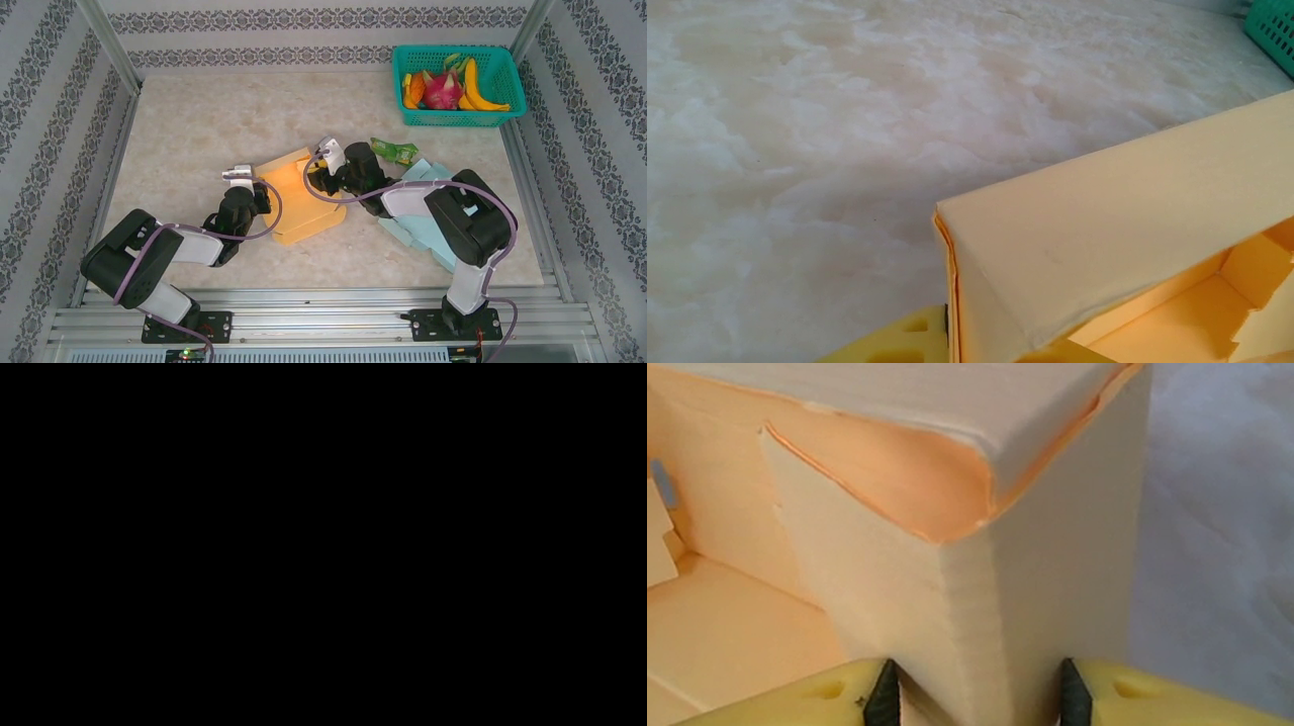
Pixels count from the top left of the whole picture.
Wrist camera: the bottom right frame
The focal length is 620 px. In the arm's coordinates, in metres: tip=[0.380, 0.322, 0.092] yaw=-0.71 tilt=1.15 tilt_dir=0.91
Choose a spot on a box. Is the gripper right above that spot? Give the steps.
Box: at (1010, 543)
Spot straight below the gripper: (982, 689)
Offset right in the picture ≈ 0.006 m
Offset up in the picture ≈ 0.005 m
Picture right, in the arm's axes = (cos(yaw), sin(yaw)) = (cos(-0.71), sin(-0.71)) = (0.758, -0.652)
Picture up, in the arm's axes = (-sin(yaw), cos(yaw)) = (0.652, 0.758)
Move = offset right × picture right + offset up × picture up = 0.006 × (0.758, -0.652) + 0.005 × (0.652, 0.758) = (0.008, 0.000) m
New position = tip + move = (0.380, 0.322) + (0.008, 0.000) = (0.388, 0.322) m
Length of the move = √(0.008² + 0.000²) = 0.008 m
Lined up (within 0.02 m)? 0.008 < 0.02, so yes
